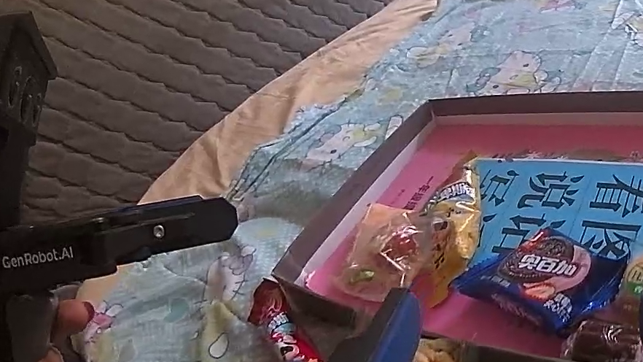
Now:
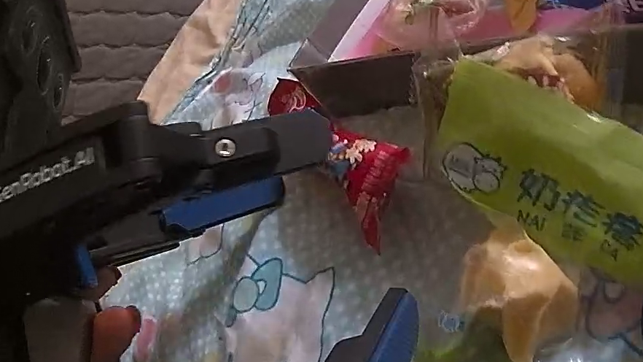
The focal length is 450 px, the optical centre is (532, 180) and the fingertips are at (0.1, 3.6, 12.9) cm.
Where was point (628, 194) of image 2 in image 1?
out of view
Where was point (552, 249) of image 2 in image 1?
out of view
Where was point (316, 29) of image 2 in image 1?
[297, 235]
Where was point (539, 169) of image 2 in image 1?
out of view
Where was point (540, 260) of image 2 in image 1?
out of view
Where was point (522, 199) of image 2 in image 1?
out of view
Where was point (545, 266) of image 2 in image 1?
out of view
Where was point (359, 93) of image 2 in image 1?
[318, 311]
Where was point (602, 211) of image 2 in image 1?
out of view
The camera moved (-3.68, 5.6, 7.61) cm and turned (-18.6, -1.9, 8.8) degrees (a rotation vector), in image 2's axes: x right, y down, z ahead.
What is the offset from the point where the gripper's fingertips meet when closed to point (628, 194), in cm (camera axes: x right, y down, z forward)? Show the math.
Same point in image 1: out of view, so can't triangulate
Depth by eye ≈ 11.4 cm
Right of the camera = (x − centre x) × depth / focal length = (628 − 532) × 11.4 / 450 = 2.4 cm
Down from the camera = (y − centre y) × depth / focal length = (194 − 180) × 11.4 / 450 = 0.4 cm
From the fingertips = (right, down, depth) − fingertips = (2.4, 0.4, 11.4) − (0.1, 3.6, 12.9) = (2.3, -3.2, -1.5) cm
Would the fingertips close on that exact spot? no
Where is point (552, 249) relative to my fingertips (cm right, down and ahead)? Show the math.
Same point in image 1: out of view, so can't triangulate
Depth by eye ≈ 12.0 cm
Right of the camera = (x − centre x) × depth / focal length = (552 − 532) × 12.0 / 450 = 0.5 cm
Down from the camera = (y − centre y) × depth / focal length = (249 − 180) × 12.0 / 450 = 1.8 cm
From the fingertips = (right, down, depth) − fingertips = (0.5, 1.8, 12.0) − (0.1, 3.6, 12.9) = (0.4, -1.8, -0.9) cm
Would the fingertips close on that exact spot? no
